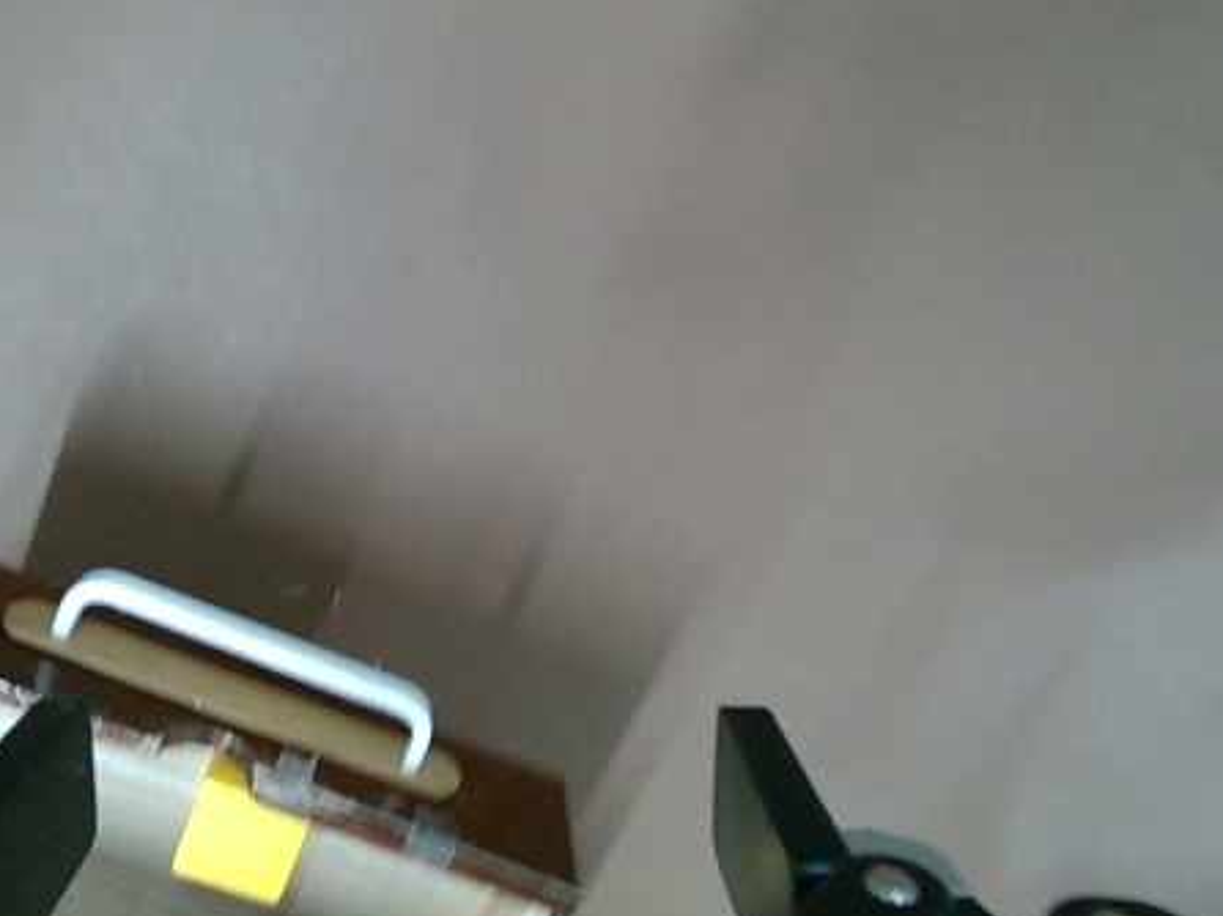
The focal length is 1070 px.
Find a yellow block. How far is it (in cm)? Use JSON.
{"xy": [242, 843], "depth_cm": 45.0}
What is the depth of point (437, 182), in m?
0.54
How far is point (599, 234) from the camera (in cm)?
54.0
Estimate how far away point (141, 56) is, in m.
0.52
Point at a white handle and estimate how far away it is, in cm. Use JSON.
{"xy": [182, 615], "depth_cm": 44.0}
